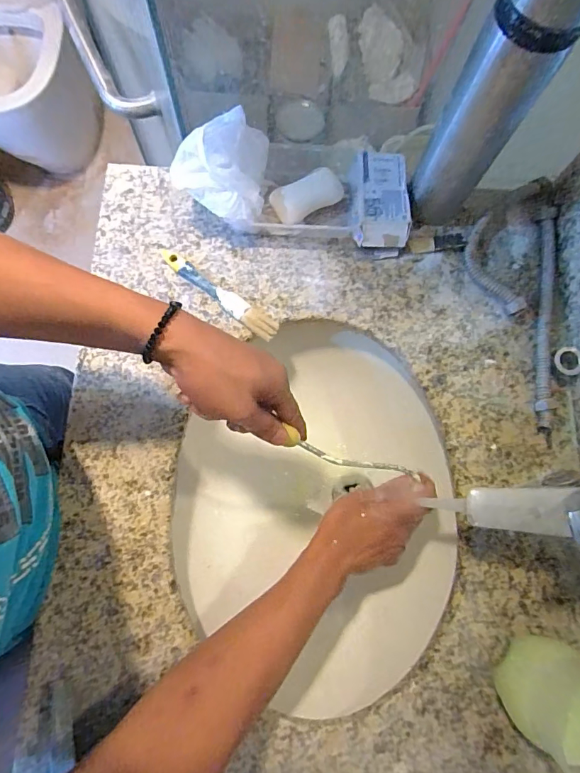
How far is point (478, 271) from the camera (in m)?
0.525
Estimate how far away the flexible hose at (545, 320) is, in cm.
52.7
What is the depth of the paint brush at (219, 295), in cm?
52.2
